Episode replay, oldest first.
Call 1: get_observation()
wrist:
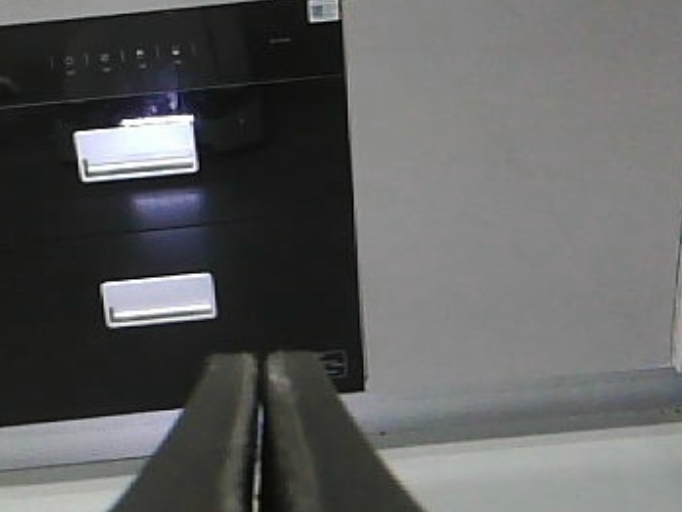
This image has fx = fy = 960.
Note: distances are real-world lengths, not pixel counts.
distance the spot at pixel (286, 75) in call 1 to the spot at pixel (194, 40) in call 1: 0.13 metres.
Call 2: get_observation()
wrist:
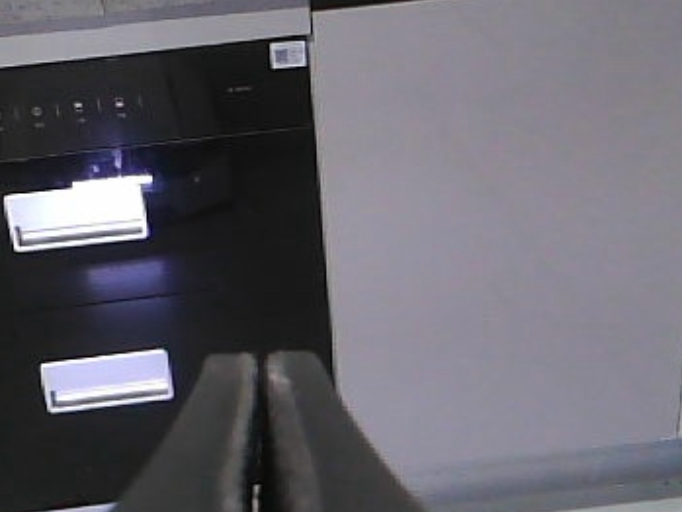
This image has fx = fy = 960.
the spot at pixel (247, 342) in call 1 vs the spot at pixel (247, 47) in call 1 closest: The spot at pixel (247, 47) in call 1.
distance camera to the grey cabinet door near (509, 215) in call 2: 1.22 metres.
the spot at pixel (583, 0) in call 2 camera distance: 1.09 metres.
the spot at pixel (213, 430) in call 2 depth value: 0.10 metres.
